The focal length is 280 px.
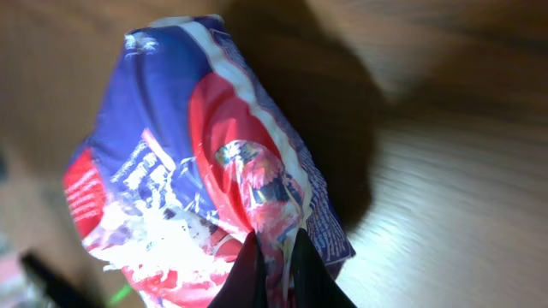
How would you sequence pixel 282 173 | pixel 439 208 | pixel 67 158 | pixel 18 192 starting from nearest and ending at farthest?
pixel 282 173, pixel 439 208, pixel 67 158, pixel 18 192

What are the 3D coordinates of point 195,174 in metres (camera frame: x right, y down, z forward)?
(-0.024, 0.007, 0.086)

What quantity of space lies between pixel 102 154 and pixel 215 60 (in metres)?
0.06

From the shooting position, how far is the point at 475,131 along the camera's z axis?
0.302 ft

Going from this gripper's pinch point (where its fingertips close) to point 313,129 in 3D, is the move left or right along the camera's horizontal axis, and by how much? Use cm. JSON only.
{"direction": "right", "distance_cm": 1.9}

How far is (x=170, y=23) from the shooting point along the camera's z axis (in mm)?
98

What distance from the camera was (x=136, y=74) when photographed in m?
0.09

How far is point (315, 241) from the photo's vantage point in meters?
0.09

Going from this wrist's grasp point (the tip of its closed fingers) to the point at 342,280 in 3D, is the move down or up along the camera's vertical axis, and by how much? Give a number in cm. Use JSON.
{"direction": "down", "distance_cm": 3.1}

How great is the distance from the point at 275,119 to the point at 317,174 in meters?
0.03

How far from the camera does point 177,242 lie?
0.10 metres

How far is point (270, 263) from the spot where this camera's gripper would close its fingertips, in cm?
2.3

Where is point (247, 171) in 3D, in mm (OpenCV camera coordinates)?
(-7, 5, 79)

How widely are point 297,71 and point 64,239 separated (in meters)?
0.41

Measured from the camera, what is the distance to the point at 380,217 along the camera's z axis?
121 millimetres

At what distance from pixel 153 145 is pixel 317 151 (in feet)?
0.23

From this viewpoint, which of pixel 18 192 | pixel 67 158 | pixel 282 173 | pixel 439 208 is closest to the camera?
pixel 282 173

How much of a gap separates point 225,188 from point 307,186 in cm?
2.6

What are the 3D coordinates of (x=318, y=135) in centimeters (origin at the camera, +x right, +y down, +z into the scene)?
(2.1, -0.8, 12.2)

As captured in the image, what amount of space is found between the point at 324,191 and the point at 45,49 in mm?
251

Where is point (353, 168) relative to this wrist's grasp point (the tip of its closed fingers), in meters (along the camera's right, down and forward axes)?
(0.035, -0.028, 0.025)

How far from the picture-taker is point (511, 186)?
0.303 feet

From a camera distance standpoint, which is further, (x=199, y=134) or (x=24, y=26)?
(x=24, y=26)

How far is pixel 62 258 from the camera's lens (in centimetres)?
40.1

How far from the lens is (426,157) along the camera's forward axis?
4.05 inches

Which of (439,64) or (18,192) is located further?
(18,192)

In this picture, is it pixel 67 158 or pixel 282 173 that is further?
pixel 67 158
